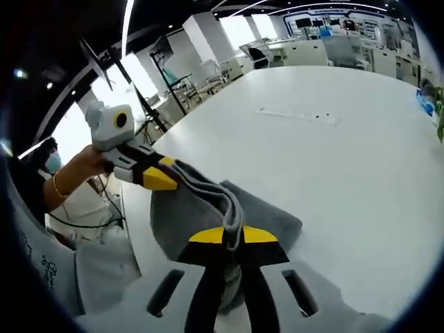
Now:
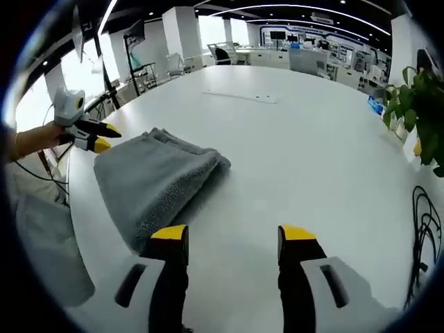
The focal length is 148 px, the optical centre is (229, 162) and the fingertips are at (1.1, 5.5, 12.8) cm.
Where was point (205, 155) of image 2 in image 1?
[283, 220]
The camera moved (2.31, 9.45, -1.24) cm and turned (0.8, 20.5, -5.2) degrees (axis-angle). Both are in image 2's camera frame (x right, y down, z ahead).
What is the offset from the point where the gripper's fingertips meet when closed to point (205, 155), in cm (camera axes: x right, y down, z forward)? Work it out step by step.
Match in image 1: (283, 220)
Lens distortion: too large to triangulate
Depth: about 18.5 cm
Right of the camera = (x - centre x) * depth / focal length = (205 - 229) * 18.5 / 148 = -3.0 cm
Down from the camera = (y - centre y) * depth / focal length = (155 - 162) * 18.5 / 148 = -0.9 cm
From the fingertips = (right, down, depth) - fingertips = (-3.0, -0.9, 18.5) - (1.1, 5.5, 12.8) = (-4.1, -6.4, 5.7) cm
Between the fingers? no
